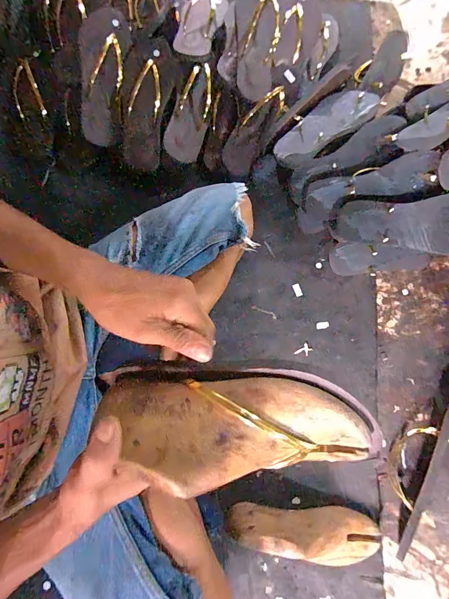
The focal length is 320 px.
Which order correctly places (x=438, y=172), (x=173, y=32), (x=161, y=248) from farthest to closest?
(x=173, y=32) → (x=438, y=172) → (x=161, y=248)

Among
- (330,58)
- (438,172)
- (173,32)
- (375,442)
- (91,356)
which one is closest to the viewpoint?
(375,442)

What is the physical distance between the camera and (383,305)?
0.640 m

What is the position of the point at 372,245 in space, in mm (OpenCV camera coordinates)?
(276, -100, 604)

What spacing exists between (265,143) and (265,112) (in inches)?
2.23

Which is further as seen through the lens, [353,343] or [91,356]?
[353,343]

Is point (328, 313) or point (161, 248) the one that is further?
point (328, 313)

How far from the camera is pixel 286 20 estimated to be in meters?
0.656

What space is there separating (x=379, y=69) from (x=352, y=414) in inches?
32.18

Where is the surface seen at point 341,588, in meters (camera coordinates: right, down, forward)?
(0.190, 0.468, 0.523)

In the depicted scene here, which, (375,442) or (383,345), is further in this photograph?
(383,345)

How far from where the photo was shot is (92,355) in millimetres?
460

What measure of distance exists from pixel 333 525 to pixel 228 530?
0.170 meters

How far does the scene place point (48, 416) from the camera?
0.374 meters

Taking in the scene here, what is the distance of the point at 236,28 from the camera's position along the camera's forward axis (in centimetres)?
62.9

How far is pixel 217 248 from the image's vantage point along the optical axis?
522mm

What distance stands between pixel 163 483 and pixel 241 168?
0.587 meters

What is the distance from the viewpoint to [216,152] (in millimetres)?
668

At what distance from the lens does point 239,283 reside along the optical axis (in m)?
0.623

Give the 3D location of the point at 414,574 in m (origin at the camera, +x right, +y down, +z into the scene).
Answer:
(0.316, 0.457, 0.537)

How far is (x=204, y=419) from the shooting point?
270mm

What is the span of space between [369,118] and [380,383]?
19.90 inches

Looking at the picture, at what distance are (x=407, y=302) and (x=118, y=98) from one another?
69.8cm
